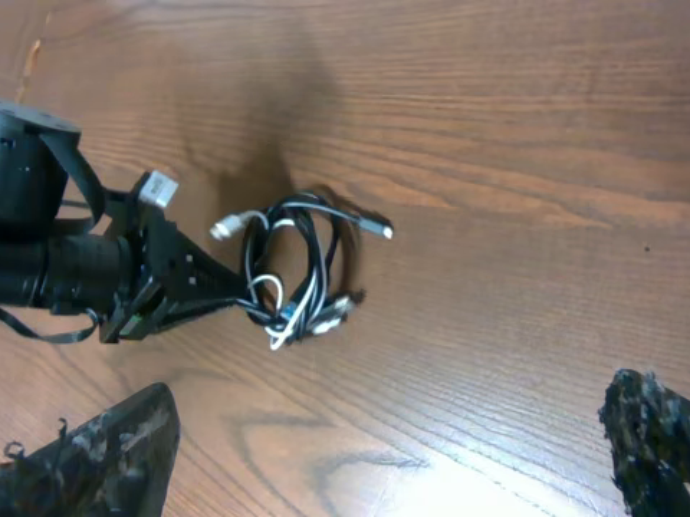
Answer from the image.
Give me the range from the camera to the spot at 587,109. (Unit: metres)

approx. 0.297 m

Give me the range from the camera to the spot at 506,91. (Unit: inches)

approx. 13.1 in

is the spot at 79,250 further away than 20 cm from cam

yes

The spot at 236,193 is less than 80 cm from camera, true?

yes

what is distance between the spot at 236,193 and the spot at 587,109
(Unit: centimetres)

approx. 32.5 cm

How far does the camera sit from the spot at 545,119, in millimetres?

approx. 312 mm

